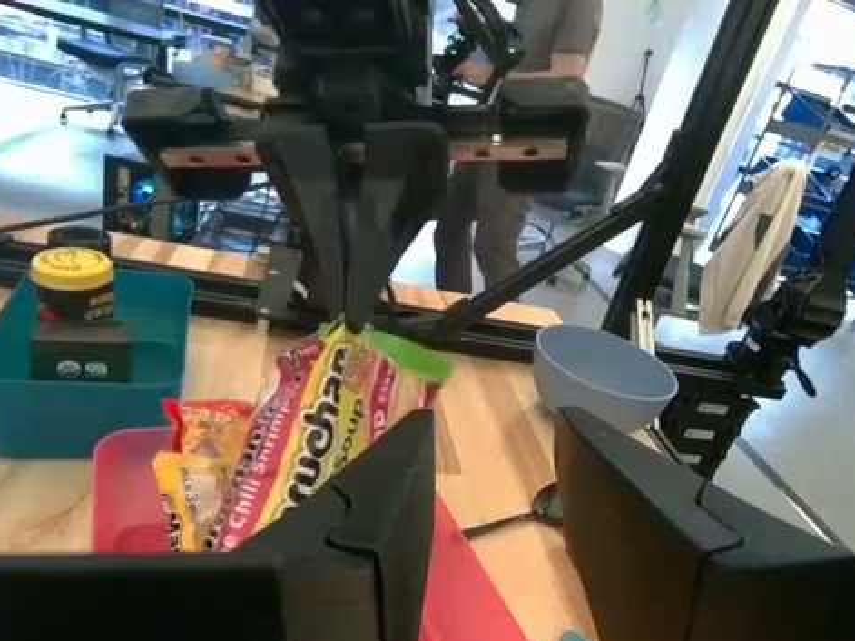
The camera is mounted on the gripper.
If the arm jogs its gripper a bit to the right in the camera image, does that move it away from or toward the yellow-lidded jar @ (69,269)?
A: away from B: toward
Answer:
A
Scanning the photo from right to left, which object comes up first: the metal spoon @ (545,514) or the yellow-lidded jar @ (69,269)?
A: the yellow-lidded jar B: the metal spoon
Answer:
B
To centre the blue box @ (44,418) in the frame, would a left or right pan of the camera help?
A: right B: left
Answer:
B
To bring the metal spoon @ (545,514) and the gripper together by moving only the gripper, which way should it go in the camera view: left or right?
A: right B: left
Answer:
A
